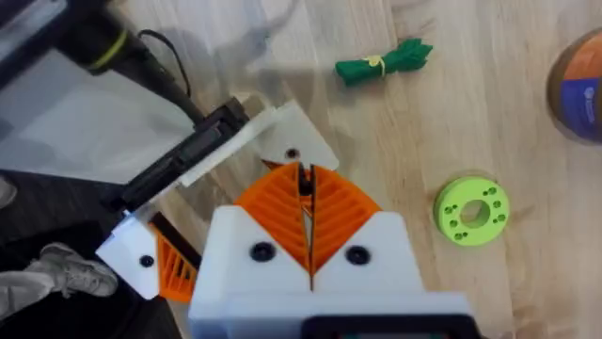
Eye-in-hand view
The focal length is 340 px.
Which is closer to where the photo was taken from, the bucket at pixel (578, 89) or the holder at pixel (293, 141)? holder
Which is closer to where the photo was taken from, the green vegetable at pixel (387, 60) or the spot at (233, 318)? spot at (233, 318)
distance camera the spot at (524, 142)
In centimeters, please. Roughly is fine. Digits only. 42
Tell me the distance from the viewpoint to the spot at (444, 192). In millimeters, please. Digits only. 423
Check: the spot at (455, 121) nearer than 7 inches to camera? nope
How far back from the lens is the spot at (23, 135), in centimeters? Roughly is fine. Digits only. 13
